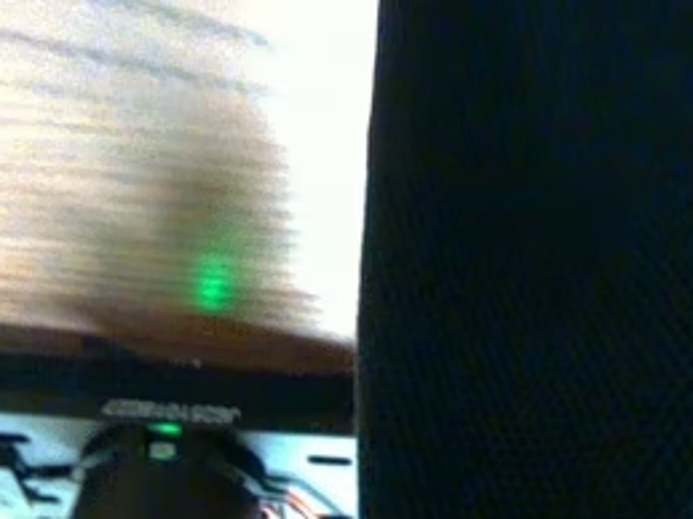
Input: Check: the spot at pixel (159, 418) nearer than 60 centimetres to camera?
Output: yes
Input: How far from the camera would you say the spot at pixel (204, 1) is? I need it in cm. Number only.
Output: 21.8
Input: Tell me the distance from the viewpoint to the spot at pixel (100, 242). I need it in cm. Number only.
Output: 28.2
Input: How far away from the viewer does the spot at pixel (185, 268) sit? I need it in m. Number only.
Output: 0.285
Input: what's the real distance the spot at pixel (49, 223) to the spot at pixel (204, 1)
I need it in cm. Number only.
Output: 9.7
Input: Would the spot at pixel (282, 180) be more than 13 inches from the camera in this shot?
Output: no
